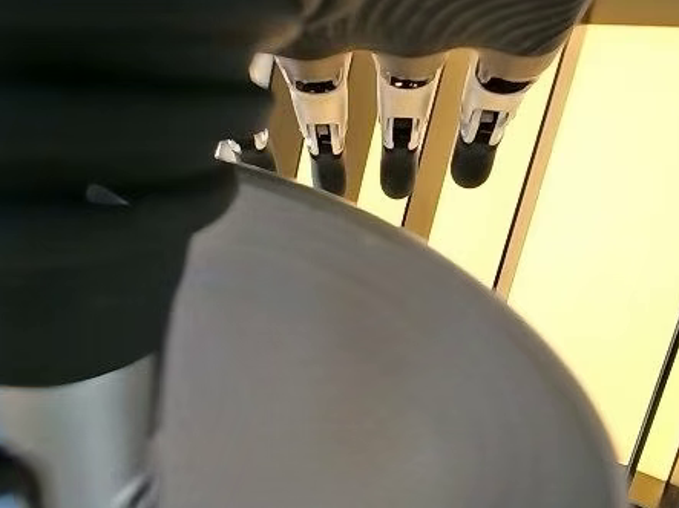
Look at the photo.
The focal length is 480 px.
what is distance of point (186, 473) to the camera 6.7 in.
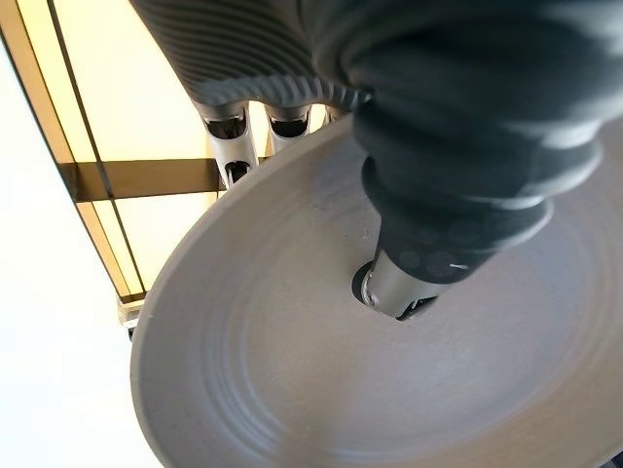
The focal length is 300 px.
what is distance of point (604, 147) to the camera 4.2 in.
